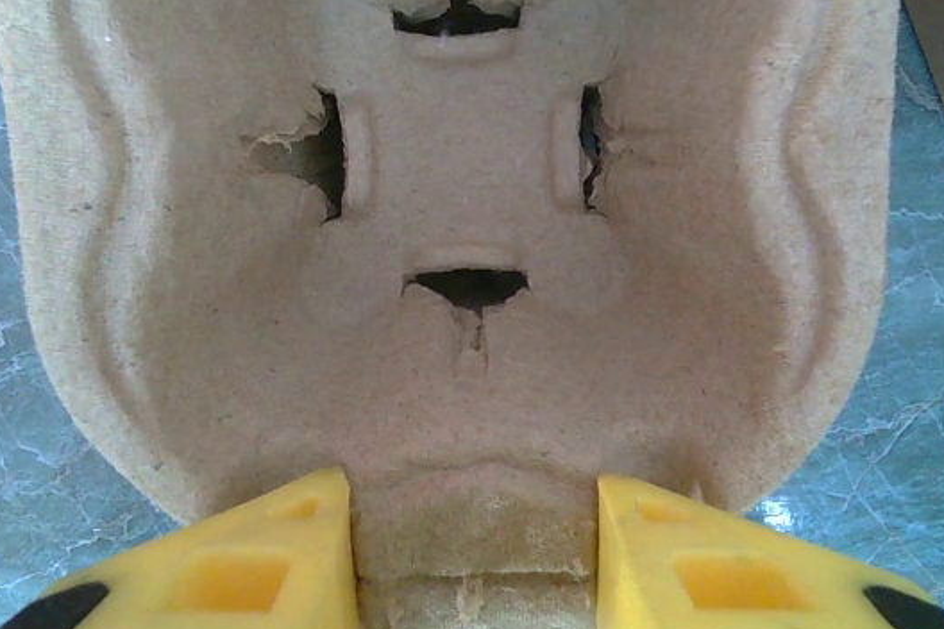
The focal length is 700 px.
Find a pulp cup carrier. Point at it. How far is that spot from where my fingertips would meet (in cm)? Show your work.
Where the fingertips would meet: at (485, 510), depth ~ 9.3 cm
Pulp cup carrier: at (172, 183), depth ~ 8.6 cm
Forward = object depth - fingertip depth = 8.6 - 9.3 = -0.7 cm
Right of the fingertips ~ -3.9 cm
Down from the fingertips ~ -4.3 cm
Distance = sqrt(forward**2 + right**2 + down**2) = sqrt((-0.7)**2 + (-3.9)**2 + (-4.3)**2) = 5.8 cm
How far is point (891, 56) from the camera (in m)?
0.081
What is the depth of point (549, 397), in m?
0.095
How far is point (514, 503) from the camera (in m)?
0.083
